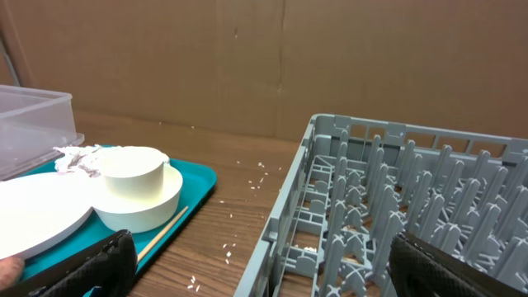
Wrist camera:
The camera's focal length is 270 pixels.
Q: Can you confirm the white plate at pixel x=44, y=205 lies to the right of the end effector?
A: no
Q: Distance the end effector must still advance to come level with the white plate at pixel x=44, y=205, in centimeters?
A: approx. 23.5 centimeters
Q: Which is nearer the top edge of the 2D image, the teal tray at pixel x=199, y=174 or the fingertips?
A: the teal tray at pixel x=199, y=174
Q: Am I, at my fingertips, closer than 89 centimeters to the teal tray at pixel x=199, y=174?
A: yes
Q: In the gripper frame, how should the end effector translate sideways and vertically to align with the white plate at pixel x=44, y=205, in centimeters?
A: left: 31.1 centimeters / down: 16.1 centimeters
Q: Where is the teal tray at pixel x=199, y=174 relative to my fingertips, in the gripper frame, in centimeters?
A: left: 11.3 centimeters / down: 17.0 centimeters / forward: 34.1 centimeters
